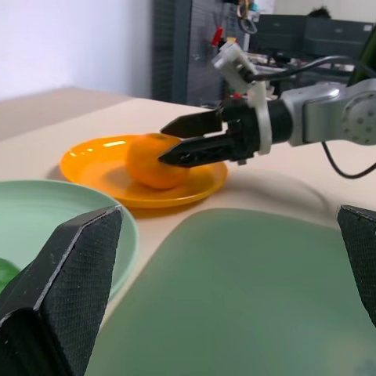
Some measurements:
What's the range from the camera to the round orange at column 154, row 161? Approximately 32.4 cm.
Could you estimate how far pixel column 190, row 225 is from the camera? Its depth is about 29.4 cm.
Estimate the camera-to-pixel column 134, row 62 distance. 110.7 cm, roughly.
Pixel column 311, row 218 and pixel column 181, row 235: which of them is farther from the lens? It would be pixel column 311, row 218.
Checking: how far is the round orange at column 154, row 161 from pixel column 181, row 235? About 8.8 cm, straight-line.
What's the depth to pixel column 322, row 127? 31.1 cm, roughly.
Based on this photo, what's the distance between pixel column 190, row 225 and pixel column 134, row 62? They're about 96.7 cm apart.
